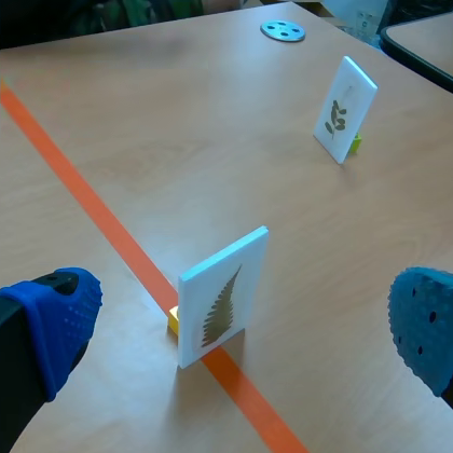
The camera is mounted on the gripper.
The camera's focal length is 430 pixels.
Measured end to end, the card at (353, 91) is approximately 9 centimeters.
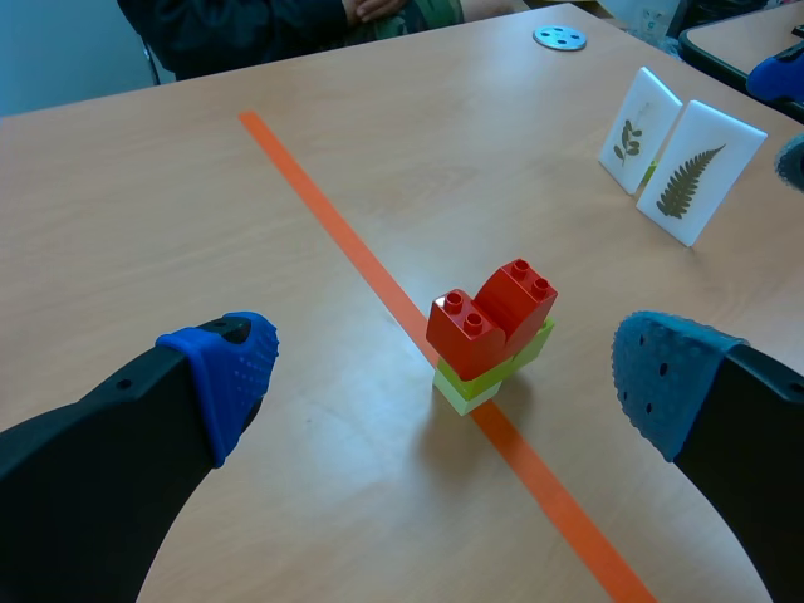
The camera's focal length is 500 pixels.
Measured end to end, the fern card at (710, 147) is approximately 10 centimeters.
